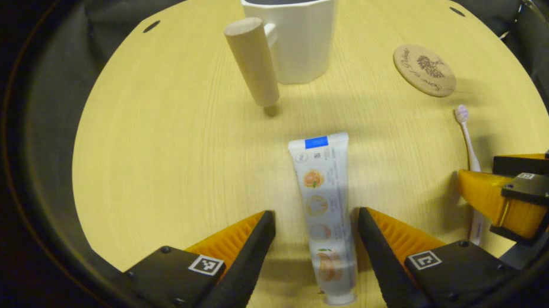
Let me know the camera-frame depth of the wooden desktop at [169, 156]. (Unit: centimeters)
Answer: 20.5 cm from the camera.
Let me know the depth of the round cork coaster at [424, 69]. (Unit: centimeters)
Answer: 16.2 cm from the camera.
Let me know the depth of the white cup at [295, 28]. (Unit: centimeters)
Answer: 11.5 cm from the camera.
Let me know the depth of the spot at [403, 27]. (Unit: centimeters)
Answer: 18.2 cm from the camera.
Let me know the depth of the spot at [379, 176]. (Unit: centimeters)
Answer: 15.6 cm from the camera.
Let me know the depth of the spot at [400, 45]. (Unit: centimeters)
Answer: 17.7 cm from the camera.
